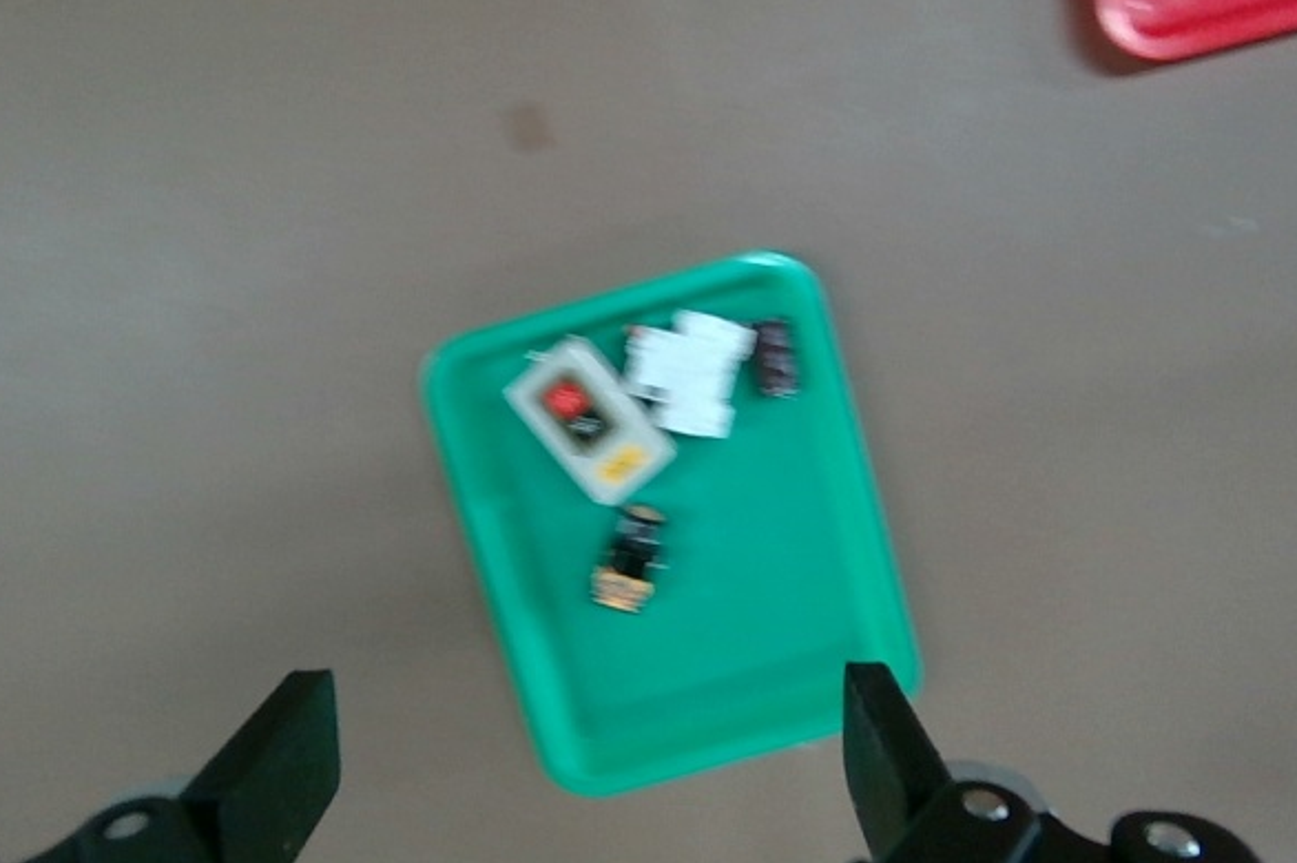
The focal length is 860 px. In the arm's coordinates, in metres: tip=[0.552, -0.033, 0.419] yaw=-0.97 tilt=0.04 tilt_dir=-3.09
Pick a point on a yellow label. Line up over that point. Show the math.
Yellow label: pixel (629, 459)
Where the gripper would land: (645, 382)
Error right in the image ≈ -0.010 m
Error up in the image ≈ -0.045 m
Image right, in the arm's axes = (cos(yaw), sin(yaw)) = (cos(-0.97), sin(-0.97)) = (0.565, -0.825)
Image up, in the arm's axes = (-sin(yaw), cos(yaw)) = (0.825, 0.565)
Move = error right × image right + error up × image up = -0.010 × (0.565, -0.825) + (-0.045) × (0.825, 0.565) = (-0.043, -0.017) m
Target = tip + move = (0.552, -0.033) + (-0.043, -0.017) = (0.509, -0.050) m
Length of the move = √((-0.043)² + (-0.017)²) = 0.046 m
Lined up before the move (within 0.02 m)? 0.046 ≥ 0.02, so no
